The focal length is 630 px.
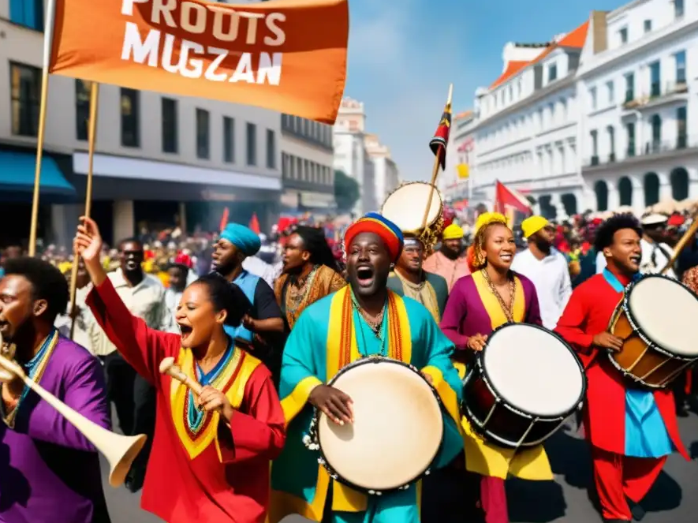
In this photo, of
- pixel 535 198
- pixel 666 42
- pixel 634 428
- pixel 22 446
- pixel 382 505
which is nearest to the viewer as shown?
pixel 22 446

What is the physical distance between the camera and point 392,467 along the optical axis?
9.16 ft

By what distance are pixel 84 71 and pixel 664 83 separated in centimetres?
3905

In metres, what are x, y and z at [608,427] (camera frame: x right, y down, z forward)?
(1.72, 1.11, 4.24)

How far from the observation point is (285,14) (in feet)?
13.5

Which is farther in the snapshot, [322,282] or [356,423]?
[322,282]

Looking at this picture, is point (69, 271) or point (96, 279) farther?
point (69, 271)

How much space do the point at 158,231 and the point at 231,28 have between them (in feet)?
74.7

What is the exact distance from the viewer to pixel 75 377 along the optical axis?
2520 mm

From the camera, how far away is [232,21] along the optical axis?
4.03 m

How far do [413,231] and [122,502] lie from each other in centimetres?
318

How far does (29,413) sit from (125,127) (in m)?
23.0

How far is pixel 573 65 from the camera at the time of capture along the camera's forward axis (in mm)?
47971

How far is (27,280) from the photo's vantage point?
2.54 metres

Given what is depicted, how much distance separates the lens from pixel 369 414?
2.83 metres

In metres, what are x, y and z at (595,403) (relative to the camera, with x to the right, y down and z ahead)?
(1.67, 0.96, 4.32)

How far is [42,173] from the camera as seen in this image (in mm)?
17476

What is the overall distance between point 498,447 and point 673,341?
129 centimetres

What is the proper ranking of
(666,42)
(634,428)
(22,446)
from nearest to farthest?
1. (22,446)
2. (634,428)
3. (666,42)

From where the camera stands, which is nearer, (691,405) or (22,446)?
(22,446)

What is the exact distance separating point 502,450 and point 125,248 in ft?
11.6

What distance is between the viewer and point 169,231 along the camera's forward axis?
2382cm

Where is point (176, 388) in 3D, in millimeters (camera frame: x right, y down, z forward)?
(-762, 559, 2765)
